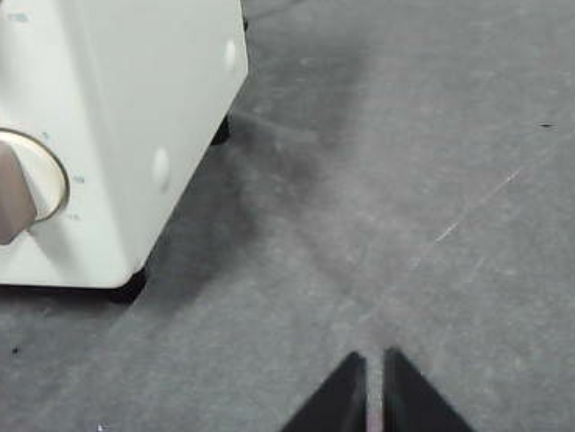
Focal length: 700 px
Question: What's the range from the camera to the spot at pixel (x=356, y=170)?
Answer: 39.8 cm

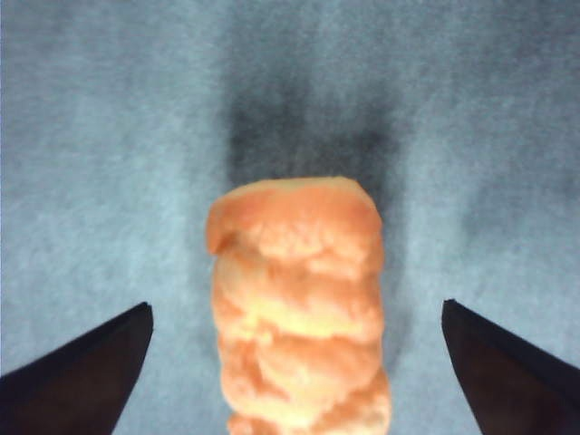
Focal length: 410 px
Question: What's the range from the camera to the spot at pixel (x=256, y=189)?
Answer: 11.9 cm

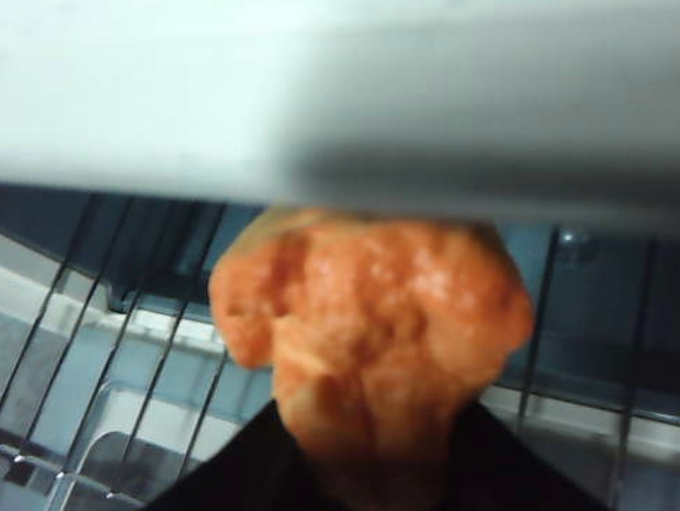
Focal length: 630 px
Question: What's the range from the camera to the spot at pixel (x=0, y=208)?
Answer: 23.2 cm

